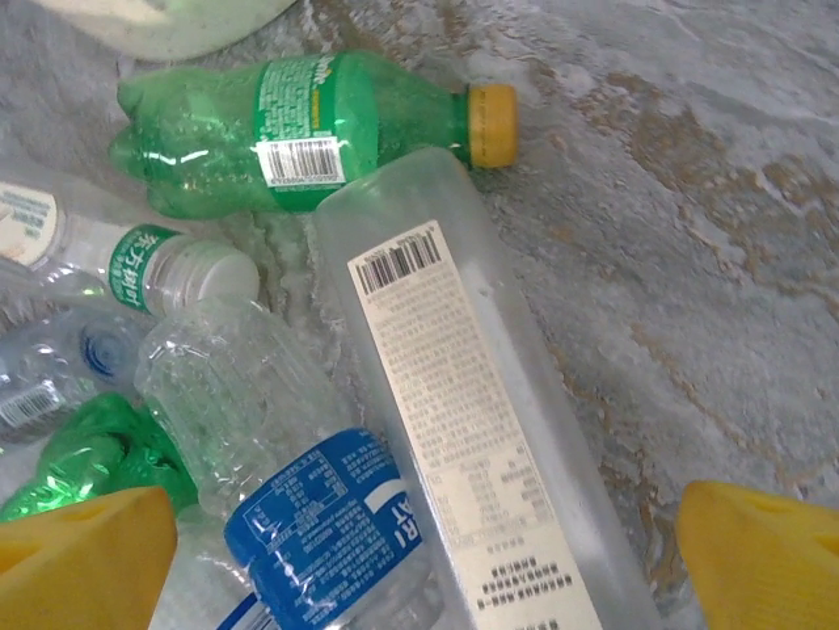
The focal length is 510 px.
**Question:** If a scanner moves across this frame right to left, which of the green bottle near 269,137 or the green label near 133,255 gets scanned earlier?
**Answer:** the green bottle

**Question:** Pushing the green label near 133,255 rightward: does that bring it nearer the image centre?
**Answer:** yes

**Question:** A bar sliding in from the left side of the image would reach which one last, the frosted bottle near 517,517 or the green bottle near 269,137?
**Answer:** the frosted bottle

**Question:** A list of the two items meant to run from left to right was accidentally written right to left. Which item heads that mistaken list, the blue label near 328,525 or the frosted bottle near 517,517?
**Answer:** the frosted bottle

